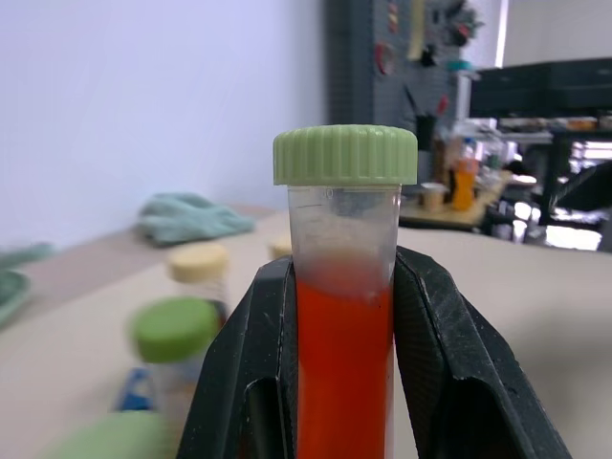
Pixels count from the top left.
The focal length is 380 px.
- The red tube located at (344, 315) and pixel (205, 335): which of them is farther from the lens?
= pixel (205, 335)
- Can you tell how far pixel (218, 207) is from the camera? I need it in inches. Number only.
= 25.4
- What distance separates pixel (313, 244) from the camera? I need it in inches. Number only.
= 3.1
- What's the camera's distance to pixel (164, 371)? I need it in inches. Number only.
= 5.7
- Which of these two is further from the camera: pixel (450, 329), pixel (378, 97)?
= pixel (378, 97)
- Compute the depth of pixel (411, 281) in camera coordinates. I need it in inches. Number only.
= 3.0
